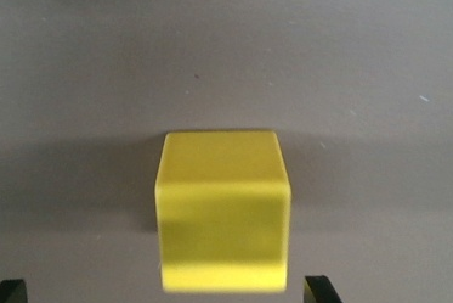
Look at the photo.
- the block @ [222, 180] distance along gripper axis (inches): 0.7
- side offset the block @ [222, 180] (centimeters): 2.1 right
